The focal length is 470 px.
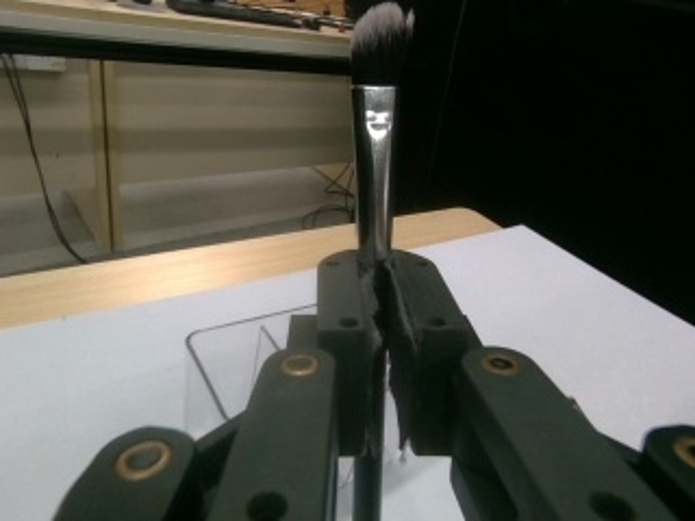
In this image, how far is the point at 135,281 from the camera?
0.437 m

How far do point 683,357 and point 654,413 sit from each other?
0.121m

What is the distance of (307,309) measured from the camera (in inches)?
16.66

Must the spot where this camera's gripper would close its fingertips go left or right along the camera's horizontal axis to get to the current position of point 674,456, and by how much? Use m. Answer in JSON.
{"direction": "right", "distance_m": 0.033}

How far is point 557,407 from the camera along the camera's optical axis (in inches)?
2.48

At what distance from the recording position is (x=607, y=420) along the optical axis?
0.392 metres

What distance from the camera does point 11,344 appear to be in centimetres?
31.7

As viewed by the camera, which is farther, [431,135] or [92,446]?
[431,135]

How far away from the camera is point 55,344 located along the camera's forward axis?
32.6 centimetres

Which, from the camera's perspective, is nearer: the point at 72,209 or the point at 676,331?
the point at 676,331

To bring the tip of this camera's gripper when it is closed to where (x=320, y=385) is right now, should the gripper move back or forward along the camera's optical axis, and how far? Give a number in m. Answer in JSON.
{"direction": "back", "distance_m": 0.046}

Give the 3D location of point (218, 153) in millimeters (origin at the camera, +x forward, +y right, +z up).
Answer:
(1583, -443, 367)

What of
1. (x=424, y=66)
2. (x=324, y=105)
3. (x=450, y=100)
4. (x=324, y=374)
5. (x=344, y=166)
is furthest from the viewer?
(x=344, y=166)

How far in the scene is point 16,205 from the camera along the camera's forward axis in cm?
141.1

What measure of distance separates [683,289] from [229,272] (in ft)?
3.263

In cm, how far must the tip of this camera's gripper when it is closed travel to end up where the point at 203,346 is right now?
14.5

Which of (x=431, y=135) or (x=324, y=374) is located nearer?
(x=324, y=374)

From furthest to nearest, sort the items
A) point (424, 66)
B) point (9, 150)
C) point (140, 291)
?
point (424, 66), point (9, 150), point (140, 291)

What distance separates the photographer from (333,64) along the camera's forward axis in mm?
1222

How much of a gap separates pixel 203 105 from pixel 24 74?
0.486 meters

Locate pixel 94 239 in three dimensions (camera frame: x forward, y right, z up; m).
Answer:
(1.516, -0.840, 0.069)

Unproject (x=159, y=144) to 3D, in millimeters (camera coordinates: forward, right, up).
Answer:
(1441, -589, 364)

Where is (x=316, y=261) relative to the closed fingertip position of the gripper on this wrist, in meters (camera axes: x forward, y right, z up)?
(0.420, -0.042, 0.005)

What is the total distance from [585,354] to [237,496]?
483 millimetres

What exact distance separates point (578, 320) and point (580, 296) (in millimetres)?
54

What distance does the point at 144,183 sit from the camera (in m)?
1.474

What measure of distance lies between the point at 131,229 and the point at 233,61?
780mm
